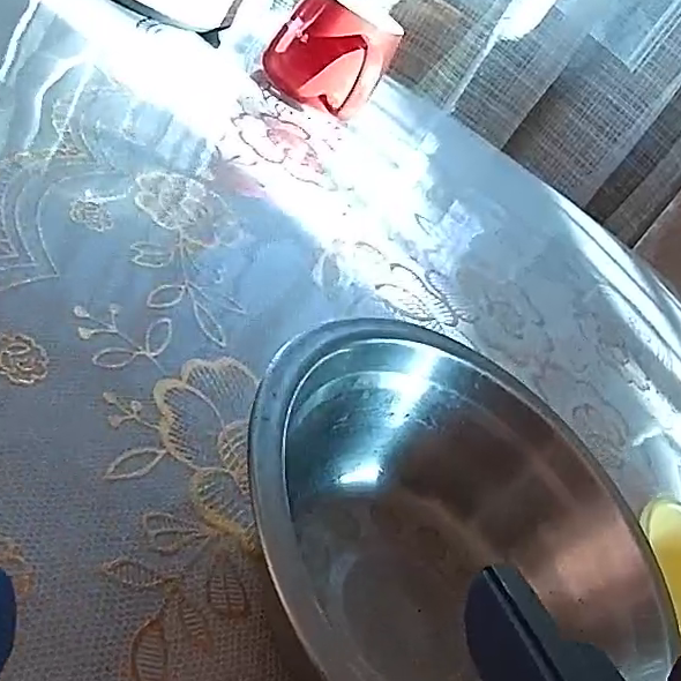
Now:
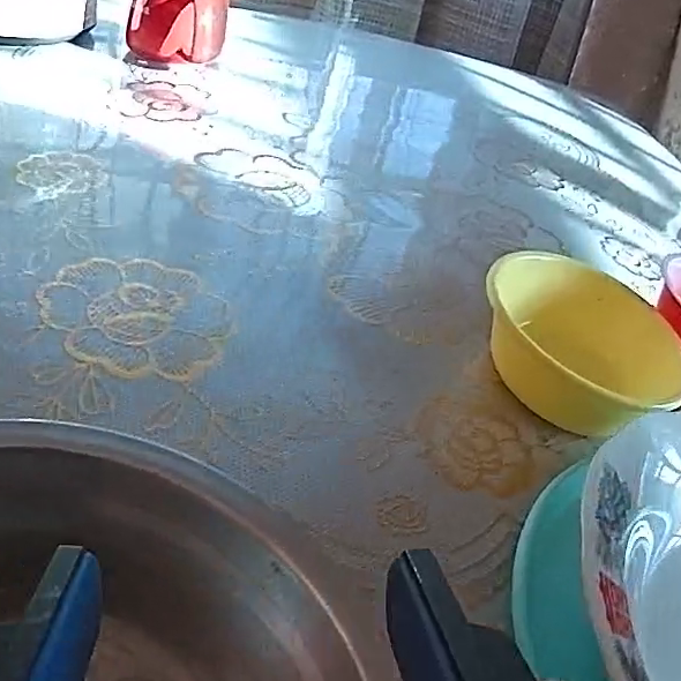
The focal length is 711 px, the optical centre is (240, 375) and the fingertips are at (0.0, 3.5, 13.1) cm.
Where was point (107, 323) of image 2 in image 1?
[241, 471]
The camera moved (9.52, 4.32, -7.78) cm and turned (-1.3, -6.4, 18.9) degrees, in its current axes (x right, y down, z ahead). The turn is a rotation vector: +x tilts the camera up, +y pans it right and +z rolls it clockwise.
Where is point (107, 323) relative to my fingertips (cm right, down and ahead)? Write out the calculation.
In image 1: (241, 471)
Lens distortion: small
Corrected for the turn = (241, 471) rotated by (1.3, 6.4, -18.9) degrees = (348, 437)
Parallax in x = 348 - 107 = 241 px
Pixels from centre = 348 - 240 = 108 px
Depth = (focal length * move right - pixels from centre * move ahead) / parallax = (711 * 9.52 - 108 * (-7.78)) / 241 = (6768.72 - (-840.24)) / 241 = 7608.96 / 241 = 31.6 cm
Right of the camera = (x - centre x) * depth / focal length = (107 - 240) * 31.6 / 711 = -5.9 cm
Down from the camera = (y - centre y) * depth / focal length = (323 - 375) * 31.6 / 711 = -2.3 cm
From the fingertips = (right, down, depth) - fingertips = (-5.9, -2.3, 31.6) - (0.0, 3.5, 13.1) = (-5.9, -5.8, 18.5) cm
Between the fingers? no
